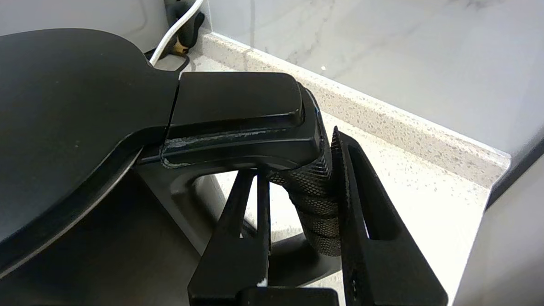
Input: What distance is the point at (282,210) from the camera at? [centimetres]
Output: 32.9 cm
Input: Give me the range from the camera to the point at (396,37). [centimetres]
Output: 32.9 cm
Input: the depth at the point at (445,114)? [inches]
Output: 13.6 in
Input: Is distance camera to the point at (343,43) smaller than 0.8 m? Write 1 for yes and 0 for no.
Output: 1
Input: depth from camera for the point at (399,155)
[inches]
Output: 15.3 in
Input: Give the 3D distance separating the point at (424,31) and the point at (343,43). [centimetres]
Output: 9.7 cm
